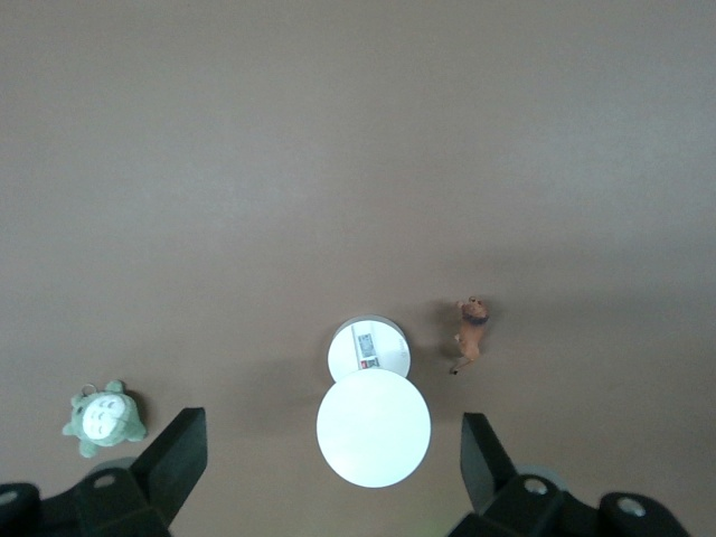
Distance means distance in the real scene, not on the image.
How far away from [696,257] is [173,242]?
2.513 ft

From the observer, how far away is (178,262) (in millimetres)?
640

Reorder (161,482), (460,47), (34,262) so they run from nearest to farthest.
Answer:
1. (161,482)
2. (460,47)
3. (34,262)

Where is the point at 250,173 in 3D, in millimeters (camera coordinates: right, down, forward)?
(-160, -143, 621)

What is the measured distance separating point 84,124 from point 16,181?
0.134 metres

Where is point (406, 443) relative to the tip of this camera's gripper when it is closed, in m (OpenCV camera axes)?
(0.056, 0.111, 0.275)

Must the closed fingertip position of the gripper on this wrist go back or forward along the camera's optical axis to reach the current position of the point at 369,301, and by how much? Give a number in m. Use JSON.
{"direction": "forward", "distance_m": 0.480}

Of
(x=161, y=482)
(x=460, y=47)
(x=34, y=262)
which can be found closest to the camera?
(x=161, y=482)

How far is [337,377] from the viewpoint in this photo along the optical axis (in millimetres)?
626

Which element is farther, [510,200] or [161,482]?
[510,200]

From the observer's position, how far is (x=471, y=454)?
0.448 ft

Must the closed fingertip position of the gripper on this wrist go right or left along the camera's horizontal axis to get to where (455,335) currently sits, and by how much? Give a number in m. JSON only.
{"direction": "right", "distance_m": 0.152}

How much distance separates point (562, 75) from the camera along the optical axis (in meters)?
0.596

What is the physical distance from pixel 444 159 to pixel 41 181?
58.4cm

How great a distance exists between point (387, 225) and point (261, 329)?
0.245m

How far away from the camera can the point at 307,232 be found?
63.2 centimetres

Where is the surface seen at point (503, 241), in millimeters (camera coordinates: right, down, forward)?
(207, -47, 629)

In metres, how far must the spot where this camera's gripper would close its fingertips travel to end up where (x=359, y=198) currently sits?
0.490

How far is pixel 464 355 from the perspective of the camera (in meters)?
0.610

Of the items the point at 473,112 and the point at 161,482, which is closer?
the point at 161,482

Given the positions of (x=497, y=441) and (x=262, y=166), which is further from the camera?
(x=262, y=166)

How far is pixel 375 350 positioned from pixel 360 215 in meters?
0.196

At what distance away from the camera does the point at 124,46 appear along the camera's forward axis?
59.9cm

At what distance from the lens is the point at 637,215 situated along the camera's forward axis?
62.1 cm

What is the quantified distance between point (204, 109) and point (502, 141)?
42.4 centimetres

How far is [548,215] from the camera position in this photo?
0.623 m

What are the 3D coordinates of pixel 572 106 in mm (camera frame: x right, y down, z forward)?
(295, -233, 602)
